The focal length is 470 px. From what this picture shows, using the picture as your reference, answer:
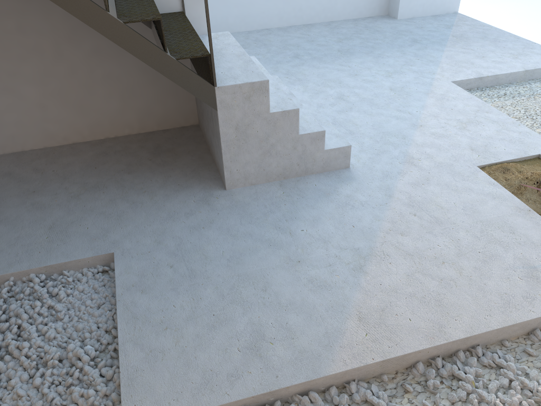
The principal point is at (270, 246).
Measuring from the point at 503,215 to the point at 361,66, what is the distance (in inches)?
113

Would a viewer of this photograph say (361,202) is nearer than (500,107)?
Yes

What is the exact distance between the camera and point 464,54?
5.33 metres

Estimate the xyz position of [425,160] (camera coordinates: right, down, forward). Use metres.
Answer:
(1.16, -0.64, 3.49)

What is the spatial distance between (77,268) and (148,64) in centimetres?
125

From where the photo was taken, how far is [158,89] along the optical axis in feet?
12.6

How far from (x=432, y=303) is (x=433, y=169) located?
138 cm

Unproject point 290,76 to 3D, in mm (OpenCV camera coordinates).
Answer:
(216, -1806, 4953)

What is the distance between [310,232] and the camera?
286 centimetres

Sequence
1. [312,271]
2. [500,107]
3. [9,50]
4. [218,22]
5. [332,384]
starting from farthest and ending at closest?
[218,22], [500,107], [9,50], [312,271], [332,384]

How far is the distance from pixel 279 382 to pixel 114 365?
82cm

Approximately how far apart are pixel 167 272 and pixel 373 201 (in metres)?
1.43

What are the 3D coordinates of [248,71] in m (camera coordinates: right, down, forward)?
(-0.14, -1.13, 3.00)

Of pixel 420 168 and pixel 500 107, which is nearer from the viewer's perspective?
pixel 420 168

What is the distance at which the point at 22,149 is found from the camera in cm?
383

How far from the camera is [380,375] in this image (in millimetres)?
2190

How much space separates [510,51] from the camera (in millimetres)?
5351

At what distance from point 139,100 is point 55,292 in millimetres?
1934

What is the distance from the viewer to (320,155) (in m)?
3.32

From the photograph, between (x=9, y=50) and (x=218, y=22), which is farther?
(x=218, y=22)

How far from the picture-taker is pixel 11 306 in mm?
2518

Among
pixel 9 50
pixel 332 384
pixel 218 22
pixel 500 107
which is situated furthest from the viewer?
pixel 218 22

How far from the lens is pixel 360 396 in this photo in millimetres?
2076
